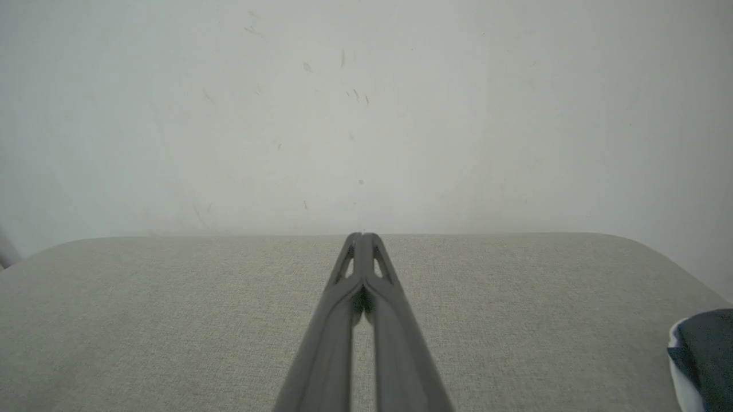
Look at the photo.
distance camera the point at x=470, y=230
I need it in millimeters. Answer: ~572 millimeters
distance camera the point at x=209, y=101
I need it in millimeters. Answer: ~530 millimeters
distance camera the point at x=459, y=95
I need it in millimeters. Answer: ~463 millimeters
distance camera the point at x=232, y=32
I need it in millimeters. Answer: ~469 millimeters
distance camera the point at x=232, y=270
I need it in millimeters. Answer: ~371 millimeters
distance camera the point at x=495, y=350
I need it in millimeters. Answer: ~231 millimeters
